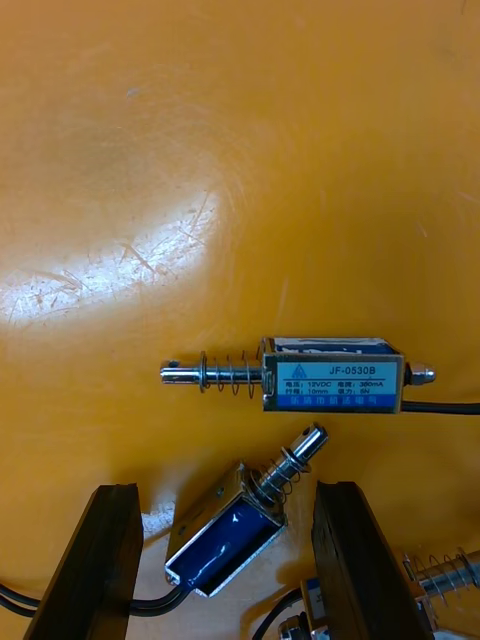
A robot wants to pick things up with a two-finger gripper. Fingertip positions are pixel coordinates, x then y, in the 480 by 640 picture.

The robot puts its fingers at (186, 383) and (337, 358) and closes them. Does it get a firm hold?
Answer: No

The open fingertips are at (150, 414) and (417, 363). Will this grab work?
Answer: Yes

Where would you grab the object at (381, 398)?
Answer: [[273, 437], [275, 292]]

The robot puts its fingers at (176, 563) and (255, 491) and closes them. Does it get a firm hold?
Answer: No

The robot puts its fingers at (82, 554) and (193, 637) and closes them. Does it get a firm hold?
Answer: No

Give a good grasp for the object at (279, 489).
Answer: [[193, 448], [302, 545]]

